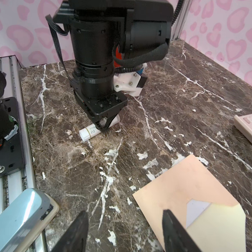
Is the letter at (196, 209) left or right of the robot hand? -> right
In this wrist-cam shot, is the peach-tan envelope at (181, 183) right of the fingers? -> yep
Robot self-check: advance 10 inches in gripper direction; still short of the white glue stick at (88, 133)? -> nope
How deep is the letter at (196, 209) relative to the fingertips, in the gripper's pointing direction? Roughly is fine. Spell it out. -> four inches
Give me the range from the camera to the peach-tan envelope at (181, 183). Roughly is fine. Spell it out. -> eleven inches
